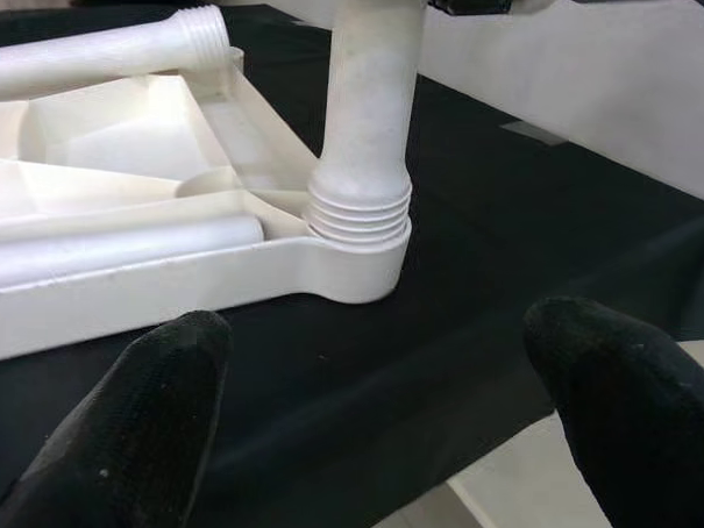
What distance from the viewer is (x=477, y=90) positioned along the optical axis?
20.21 inches

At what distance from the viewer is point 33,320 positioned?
168 millimetres

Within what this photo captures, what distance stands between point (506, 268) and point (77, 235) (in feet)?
0.715

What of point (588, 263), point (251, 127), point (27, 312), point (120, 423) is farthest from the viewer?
point (251, 127)

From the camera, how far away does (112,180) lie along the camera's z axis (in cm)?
23.2

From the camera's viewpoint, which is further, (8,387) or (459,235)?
(459,235)

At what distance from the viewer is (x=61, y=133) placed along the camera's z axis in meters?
0.318

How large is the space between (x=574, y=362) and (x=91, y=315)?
16.5cm

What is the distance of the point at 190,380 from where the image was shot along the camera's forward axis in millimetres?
75

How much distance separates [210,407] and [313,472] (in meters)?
0.118

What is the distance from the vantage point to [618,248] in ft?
1.009

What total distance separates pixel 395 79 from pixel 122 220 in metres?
0.127

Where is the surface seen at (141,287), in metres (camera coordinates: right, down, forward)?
(-0.080, 0.009, 0.179)

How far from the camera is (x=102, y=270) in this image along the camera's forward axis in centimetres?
17.3

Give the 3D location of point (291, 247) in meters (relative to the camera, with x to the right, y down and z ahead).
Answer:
(-0.026, -0.007, 0.205)

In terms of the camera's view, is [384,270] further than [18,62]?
No

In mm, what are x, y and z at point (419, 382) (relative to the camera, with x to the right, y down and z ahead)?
(30, 52, 207)

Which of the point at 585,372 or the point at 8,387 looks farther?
the point at 8,387

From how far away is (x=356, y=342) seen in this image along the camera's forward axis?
212mm

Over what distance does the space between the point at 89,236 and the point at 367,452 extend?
0.144 metres

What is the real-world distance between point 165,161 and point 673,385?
31.8 centimetres

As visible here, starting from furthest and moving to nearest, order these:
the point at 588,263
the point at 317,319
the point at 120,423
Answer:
the point at 588,263
the point at 317,319
the point at 120,423

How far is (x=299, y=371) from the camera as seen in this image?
19.6 centimetres
